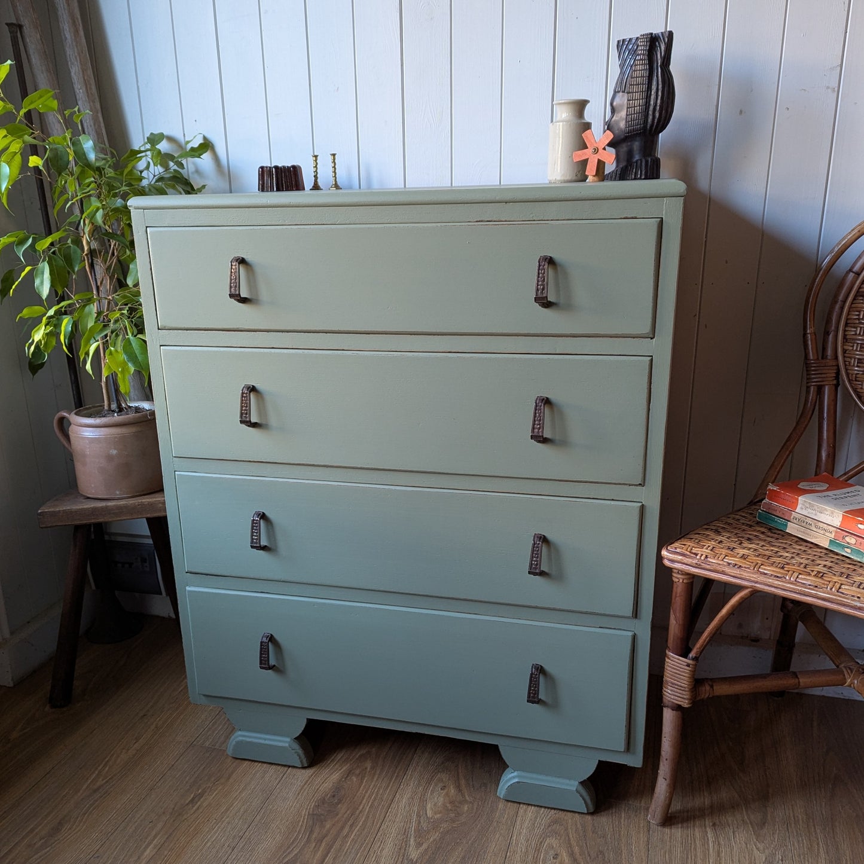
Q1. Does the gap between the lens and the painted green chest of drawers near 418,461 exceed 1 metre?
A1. yes

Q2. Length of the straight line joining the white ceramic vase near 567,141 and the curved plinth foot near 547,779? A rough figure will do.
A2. 1.0 metres

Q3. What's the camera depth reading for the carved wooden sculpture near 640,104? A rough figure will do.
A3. 1.7 metres

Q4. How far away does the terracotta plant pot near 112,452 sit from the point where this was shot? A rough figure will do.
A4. 1.9 metres

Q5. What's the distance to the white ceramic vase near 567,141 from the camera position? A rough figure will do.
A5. 1.7 metres

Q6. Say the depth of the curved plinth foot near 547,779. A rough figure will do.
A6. 1.7 metres

